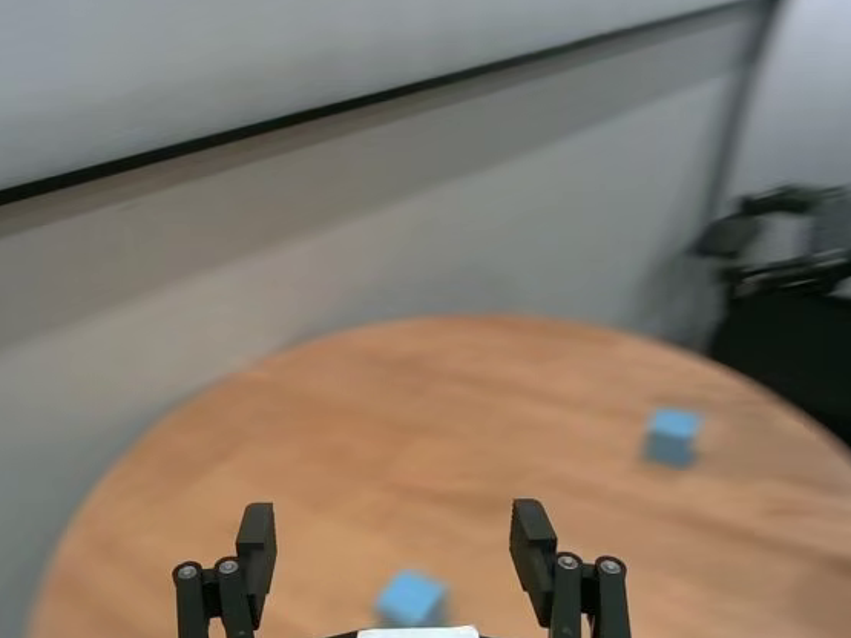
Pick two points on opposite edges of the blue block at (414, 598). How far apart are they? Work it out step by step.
Actual span ≈ 3.8 cm
Opposite edges: (379, 598), (445, 598)
Span in pixels = 445 - 379 = 66 px
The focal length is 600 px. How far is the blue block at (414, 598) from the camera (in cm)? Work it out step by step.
Distance = focal length * actual span / span in pixels = 600 * 3.8 / 66 = 34.5 cm
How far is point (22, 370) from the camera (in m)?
0.522
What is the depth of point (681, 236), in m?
1.299
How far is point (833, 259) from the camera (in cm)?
40.0
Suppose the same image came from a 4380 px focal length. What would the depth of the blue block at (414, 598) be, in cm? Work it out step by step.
Distance = focal length * actual span / span in pixels = 4380 * 3.8 / 66 = 252.2 cm
